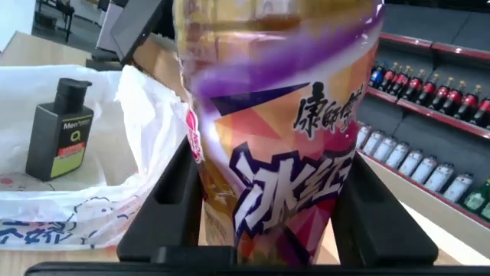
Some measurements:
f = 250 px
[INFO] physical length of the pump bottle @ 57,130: 13.4 cm
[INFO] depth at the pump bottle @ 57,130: 30.3 cm
